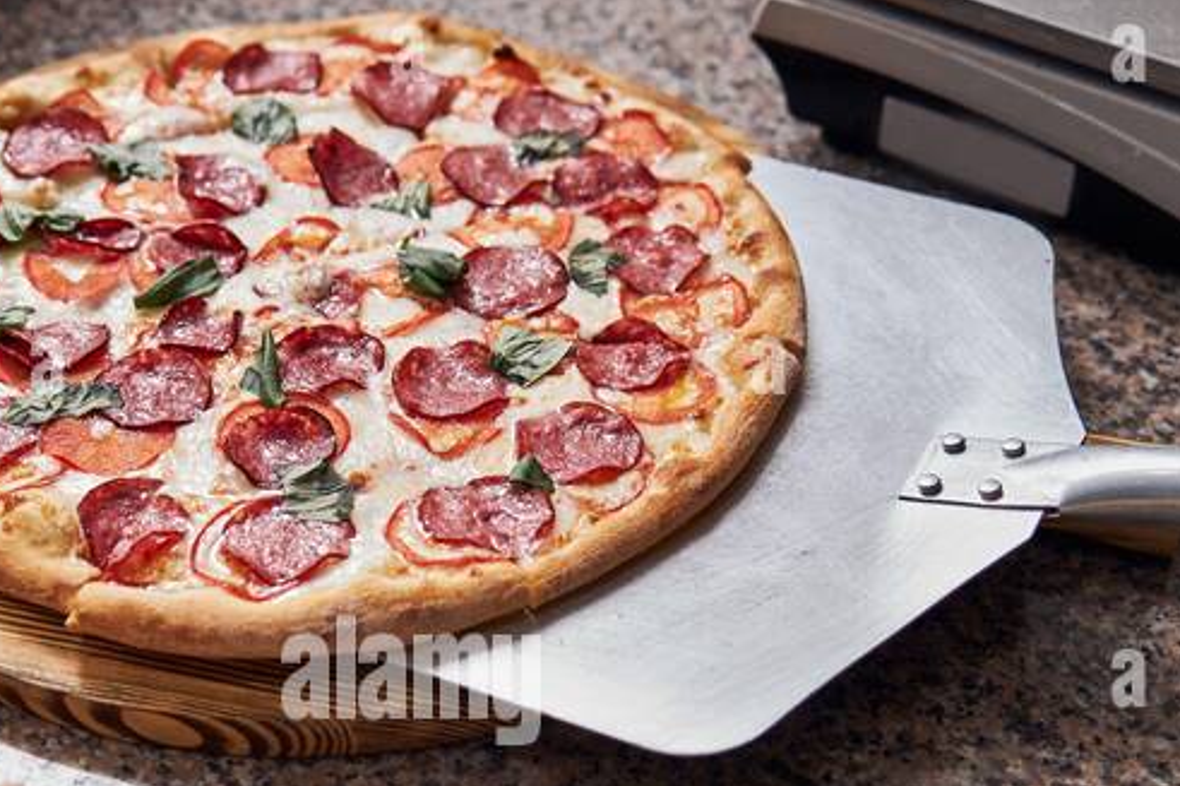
Along the camera's viewing axis, the digital kitchen scale at <1128, 37> is 97.0 centimetres out.
Along the camera's viewing axis, the pizza crust at <359, 587> is 86.3 centimetres out.
